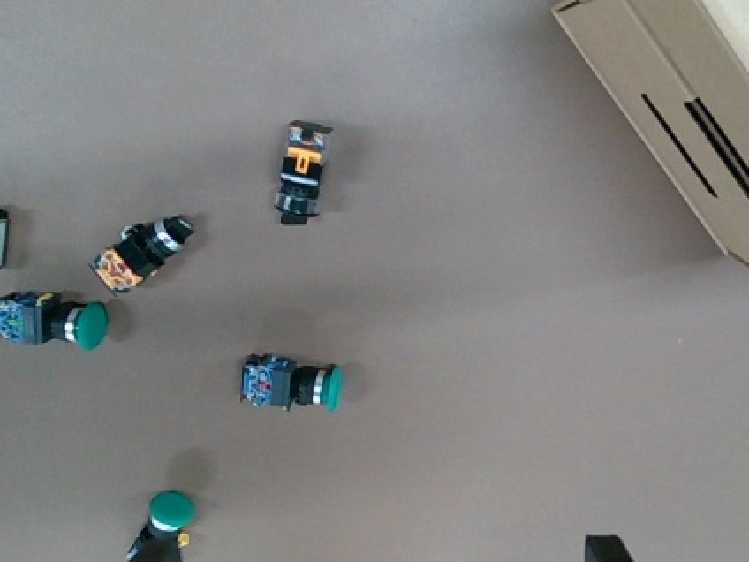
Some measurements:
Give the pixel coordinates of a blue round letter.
Blue round letter not visible

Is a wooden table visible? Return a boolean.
False

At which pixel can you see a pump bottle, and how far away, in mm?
Not in this picture

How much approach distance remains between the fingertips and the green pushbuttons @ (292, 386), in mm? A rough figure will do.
395

